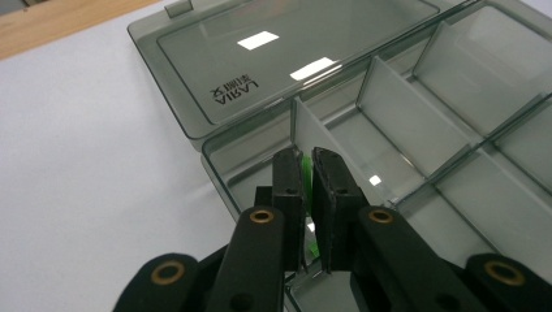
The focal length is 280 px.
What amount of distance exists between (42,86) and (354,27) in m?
0.224

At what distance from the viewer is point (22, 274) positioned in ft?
0.451

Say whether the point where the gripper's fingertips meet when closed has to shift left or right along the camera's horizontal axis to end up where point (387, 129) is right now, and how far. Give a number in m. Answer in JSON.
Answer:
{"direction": "right", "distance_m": 0.054}

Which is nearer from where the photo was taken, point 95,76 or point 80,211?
point 80,211

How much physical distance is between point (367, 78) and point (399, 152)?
0.046 metres

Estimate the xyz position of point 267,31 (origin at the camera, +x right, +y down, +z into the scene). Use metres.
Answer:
(-0.006, -0.091, 0.207)

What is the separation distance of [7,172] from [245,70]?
0.153 metres

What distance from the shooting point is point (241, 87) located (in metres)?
0.166

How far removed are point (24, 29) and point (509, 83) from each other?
1.211 feet

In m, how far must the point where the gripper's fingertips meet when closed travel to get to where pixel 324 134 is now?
0.022

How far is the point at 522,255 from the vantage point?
0.125 metres

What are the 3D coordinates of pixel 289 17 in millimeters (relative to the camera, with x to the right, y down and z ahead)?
(10, -105, 213)

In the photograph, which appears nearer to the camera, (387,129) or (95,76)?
(387,129)

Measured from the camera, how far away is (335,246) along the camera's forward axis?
7.6cm

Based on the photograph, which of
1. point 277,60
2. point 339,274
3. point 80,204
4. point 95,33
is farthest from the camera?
point 95,33

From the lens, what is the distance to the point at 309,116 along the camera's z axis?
12.7cm

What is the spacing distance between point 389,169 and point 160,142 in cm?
13.5

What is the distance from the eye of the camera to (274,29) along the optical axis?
208 millimetres

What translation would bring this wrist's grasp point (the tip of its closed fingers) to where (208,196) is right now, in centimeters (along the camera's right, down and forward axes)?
(-4.6, 1.5, 4.0)

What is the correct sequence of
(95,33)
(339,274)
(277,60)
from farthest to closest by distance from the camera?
1. (95,33)
2. (277,60)
3. (339,274)

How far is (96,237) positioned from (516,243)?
200 mm

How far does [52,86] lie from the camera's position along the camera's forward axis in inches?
7.61

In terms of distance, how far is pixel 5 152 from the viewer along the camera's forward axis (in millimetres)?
170

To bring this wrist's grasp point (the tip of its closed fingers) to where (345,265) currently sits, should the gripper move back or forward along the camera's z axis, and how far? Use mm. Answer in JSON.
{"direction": "back", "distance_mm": 36}

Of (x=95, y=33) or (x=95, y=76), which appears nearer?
(x=95, y=76)

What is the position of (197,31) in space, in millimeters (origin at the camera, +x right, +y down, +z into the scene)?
(-58, -91, 207)

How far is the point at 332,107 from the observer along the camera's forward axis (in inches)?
6.92
